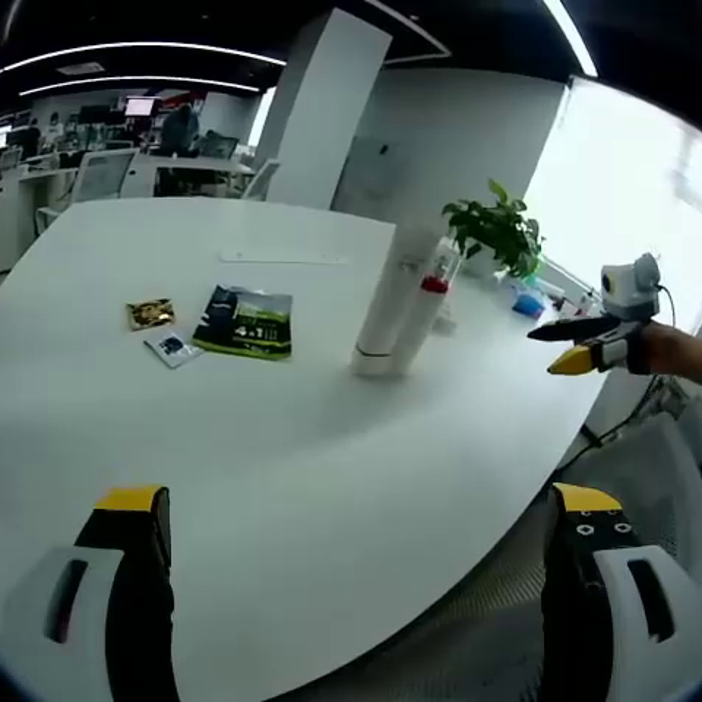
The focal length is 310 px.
Q1. To drag a cursor across this photo from the small gold packet at (154, 313) to the white squeeze tube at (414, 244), which way would you move the mouse, right or left?
A1. right

Q2. If the white squeeze tube were spun around to face directly toward the small gold packet at (154, 313), which side of the picture would it be facing, left or right?
A2. left

Q3. If you moved straight from the lens to each object at the same pace, which trip, to the potted green plant or the white squeeze tube, would be quicker?
A3. the white squeeze tube

